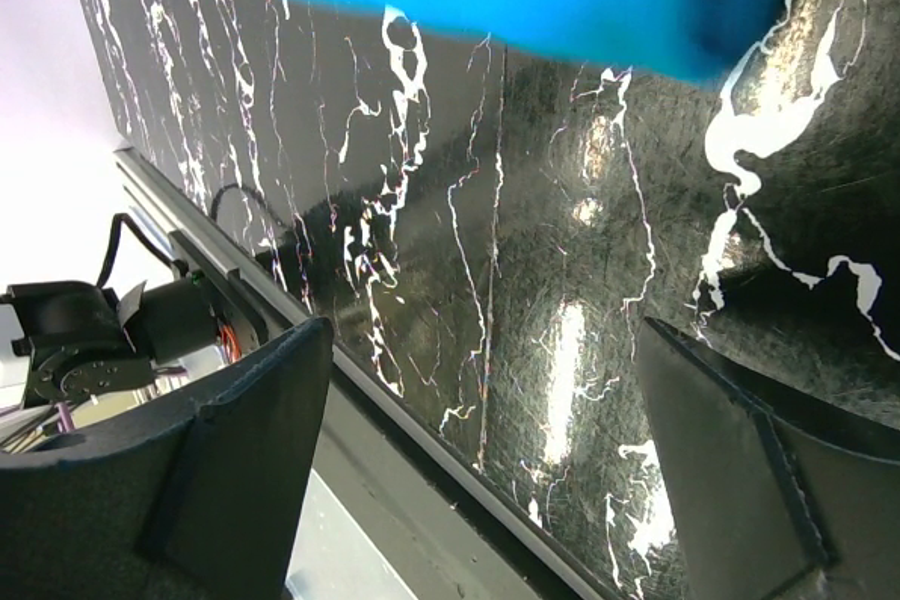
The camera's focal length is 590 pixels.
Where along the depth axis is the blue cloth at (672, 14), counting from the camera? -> 11.4 centimeters
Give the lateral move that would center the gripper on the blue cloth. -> right 3.8 centimeters
